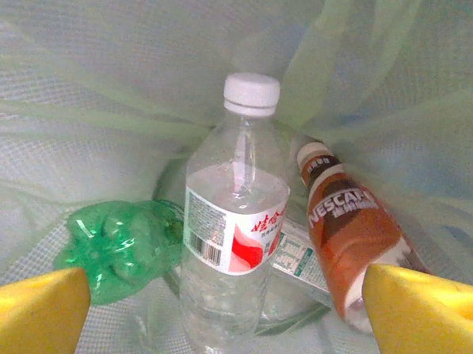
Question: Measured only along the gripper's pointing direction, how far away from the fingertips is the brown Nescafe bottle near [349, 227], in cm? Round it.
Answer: About 9 cm

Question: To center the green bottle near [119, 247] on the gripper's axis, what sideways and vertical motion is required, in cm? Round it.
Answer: Left: 6 cm and down: 5 cm

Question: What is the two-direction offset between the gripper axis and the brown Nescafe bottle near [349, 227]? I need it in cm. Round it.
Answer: Right: 8 cm and down: 5 cm

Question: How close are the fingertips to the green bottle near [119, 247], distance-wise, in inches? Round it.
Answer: About 4 in

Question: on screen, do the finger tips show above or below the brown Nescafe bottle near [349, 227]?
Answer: Below

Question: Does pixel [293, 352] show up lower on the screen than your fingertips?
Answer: Yes

